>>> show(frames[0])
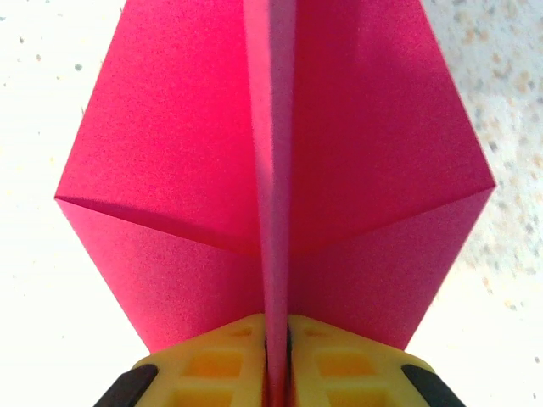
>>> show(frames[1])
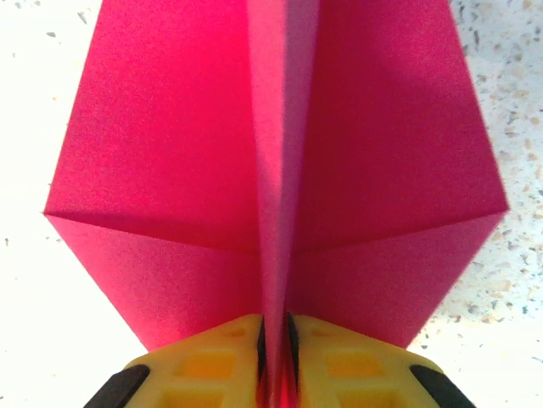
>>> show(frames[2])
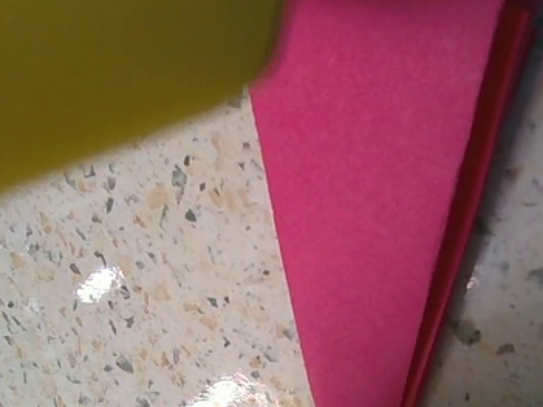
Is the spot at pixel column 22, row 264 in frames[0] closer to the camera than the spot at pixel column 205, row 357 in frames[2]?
No
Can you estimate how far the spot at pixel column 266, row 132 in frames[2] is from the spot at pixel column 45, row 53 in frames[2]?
5 cm
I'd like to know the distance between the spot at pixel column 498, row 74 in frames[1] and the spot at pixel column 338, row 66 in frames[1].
4 cm
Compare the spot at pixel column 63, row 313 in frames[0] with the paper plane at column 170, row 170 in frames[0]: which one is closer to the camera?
The paper plane at column 170, row 170 in frames[0]
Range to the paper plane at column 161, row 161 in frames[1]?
9 cm
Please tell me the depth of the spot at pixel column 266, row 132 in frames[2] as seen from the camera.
8 cm
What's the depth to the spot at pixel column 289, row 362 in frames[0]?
7 cm
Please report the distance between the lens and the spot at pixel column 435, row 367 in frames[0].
12 cm
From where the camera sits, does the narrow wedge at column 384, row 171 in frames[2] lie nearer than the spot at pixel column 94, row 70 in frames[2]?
No
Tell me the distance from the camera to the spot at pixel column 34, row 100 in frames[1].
9 cm
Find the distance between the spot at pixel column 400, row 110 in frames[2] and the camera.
7 cm
